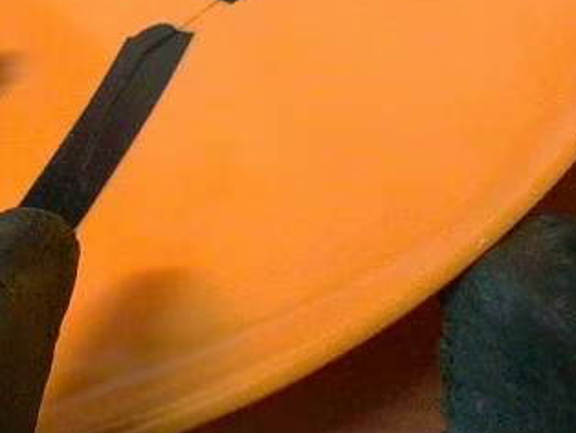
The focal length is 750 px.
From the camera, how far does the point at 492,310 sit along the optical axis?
86 millimetres

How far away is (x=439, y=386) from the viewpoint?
4.68 inches

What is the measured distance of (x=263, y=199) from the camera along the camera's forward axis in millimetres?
128

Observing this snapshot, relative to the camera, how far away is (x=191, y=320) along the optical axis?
11.7 centimetres

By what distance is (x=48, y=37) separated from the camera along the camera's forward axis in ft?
0.619

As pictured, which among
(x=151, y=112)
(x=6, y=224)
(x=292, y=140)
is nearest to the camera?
(x=6, y=224)

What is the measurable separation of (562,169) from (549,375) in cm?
4.1

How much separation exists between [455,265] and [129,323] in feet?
0.174

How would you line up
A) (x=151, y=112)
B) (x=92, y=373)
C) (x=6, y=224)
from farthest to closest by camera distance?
(x=151, y=112)
(x=92, y=373)
(x=6, y=224)

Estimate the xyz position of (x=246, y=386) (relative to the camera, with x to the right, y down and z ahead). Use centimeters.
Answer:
(-0.6, 2.3, 10.3)

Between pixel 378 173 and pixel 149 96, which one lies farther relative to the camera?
pixel 149 96

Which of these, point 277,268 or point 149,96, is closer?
point 277,268

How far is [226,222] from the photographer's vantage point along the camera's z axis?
12.7cm

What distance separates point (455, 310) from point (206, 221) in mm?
52

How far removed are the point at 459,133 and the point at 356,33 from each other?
0.132 ft

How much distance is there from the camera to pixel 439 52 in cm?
13.8

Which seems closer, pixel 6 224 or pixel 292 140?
pixel 6 224

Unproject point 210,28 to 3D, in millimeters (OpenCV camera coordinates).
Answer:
(-19, -45, 172)

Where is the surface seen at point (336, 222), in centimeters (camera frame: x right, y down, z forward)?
(0.7, 0.1, 11.8)

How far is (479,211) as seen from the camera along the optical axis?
105 mm

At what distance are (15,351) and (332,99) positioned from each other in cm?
8.2

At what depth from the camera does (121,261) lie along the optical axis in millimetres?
129
